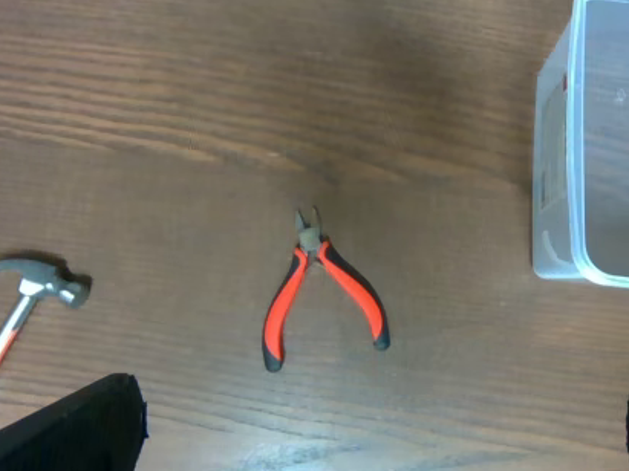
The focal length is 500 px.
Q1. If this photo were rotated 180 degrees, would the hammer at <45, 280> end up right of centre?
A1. Yes

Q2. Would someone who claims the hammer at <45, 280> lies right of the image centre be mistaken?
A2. Yes

